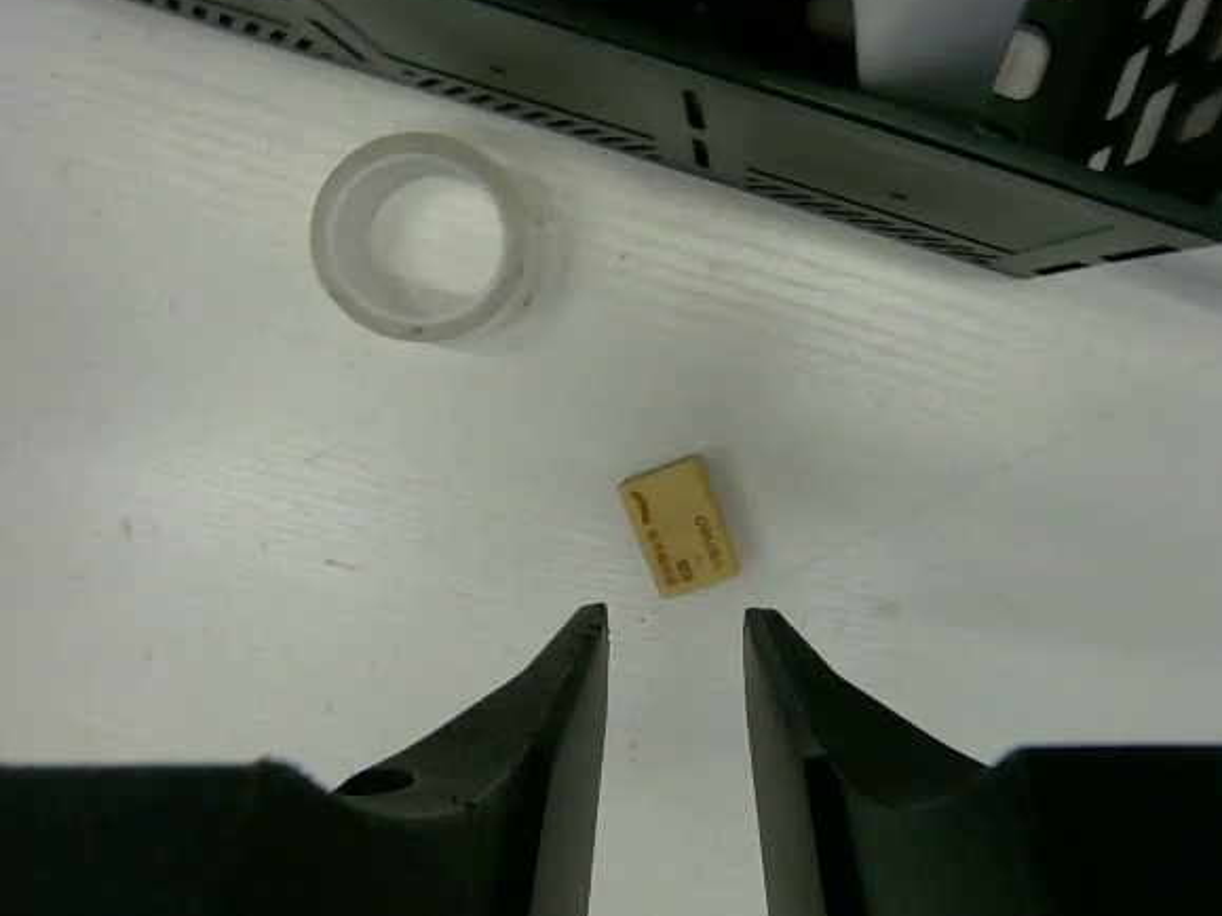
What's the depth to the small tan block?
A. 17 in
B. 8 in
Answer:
B. 8 in
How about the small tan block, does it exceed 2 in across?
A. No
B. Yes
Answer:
A. No
